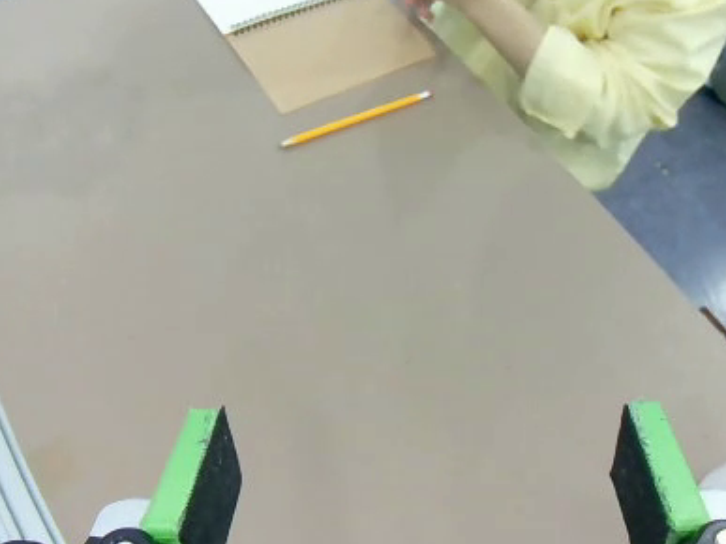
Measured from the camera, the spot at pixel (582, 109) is 0.723 m away.
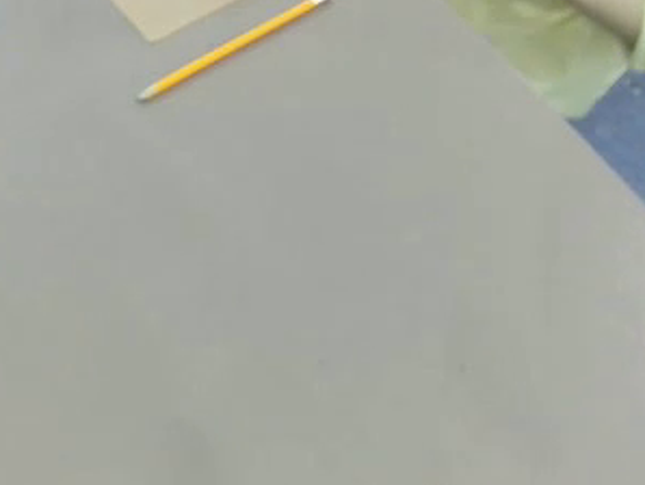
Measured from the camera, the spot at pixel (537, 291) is 0.524 m away.
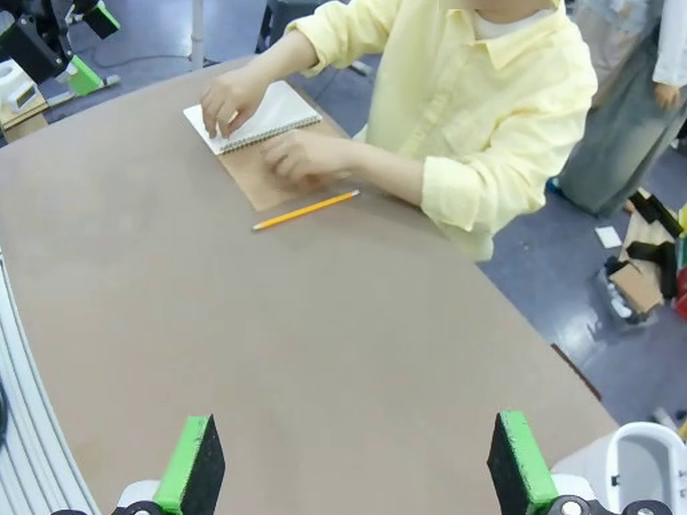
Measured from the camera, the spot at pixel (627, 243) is 2.138 m away.
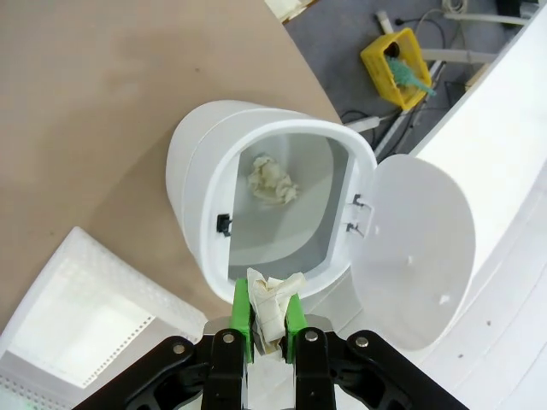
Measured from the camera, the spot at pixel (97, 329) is 0.306 m away.
